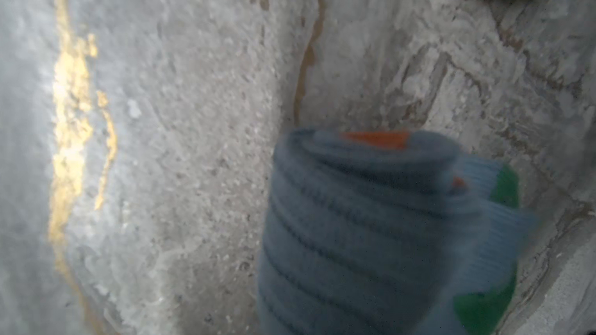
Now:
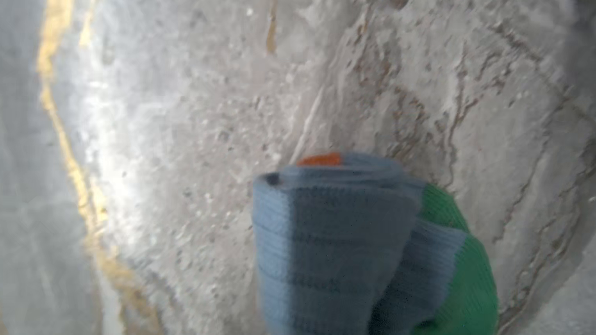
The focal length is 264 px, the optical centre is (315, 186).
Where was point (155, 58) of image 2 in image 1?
[175, 209]
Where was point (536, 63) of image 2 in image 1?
[532, 156]
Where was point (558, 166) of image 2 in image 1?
[536, 236]
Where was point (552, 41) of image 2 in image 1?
[548, 136]
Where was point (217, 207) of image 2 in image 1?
[237, 324]
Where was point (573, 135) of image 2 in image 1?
[552, 209]
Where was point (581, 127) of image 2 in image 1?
[560, 202]
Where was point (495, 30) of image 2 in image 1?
[501, 133]
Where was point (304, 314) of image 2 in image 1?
moved
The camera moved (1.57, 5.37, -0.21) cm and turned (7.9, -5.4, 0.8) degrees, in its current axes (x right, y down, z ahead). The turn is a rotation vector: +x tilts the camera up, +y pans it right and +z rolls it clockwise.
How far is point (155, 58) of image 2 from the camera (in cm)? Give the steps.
Match in image 1: (175, 209)
Lens distortion: small, but non-square pixels can throw off triangulation
Estimated depth ≈ 8.0 cm
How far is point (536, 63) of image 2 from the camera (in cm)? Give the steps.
Match in image 1: (532, 156)
Lens distortion: small, but non-square pixels can throw off triangulation
Estimated depth ≈ 11.8 cm
